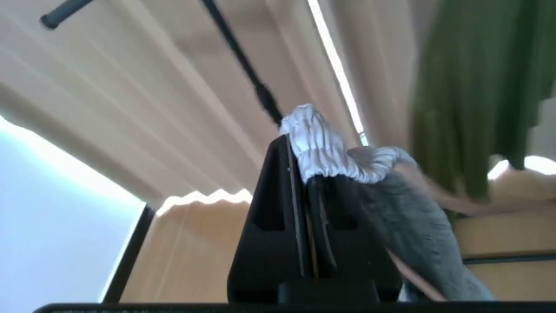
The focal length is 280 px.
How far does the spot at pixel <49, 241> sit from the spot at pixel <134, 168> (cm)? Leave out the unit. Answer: 53.9
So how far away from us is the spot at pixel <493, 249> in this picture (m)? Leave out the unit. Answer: 0.890
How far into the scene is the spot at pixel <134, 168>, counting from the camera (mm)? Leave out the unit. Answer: 1471
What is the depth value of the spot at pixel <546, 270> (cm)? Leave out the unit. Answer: 80.9
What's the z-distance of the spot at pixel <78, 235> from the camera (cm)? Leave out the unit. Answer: 149.1
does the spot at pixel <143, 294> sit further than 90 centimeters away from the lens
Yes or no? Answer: Yes
